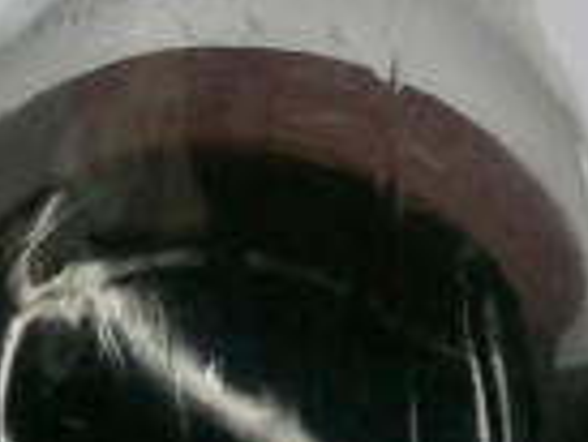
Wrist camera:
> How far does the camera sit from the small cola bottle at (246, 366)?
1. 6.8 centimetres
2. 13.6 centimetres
1. 6.8 centimetres
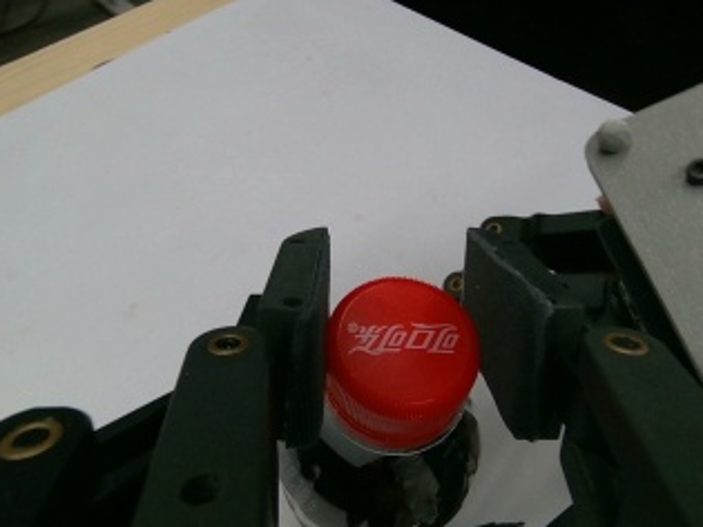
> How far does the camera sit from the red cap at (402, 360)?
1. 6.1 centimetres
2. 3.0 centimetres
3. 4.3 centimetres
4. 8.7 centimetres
4. 8.7 centimetres
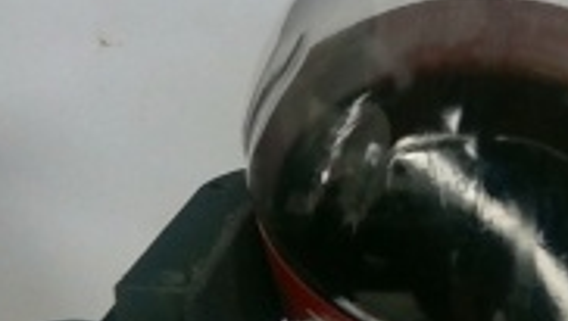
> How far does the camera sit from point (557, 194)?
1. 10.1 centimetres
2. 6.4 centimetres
2. 6.4 centimetres
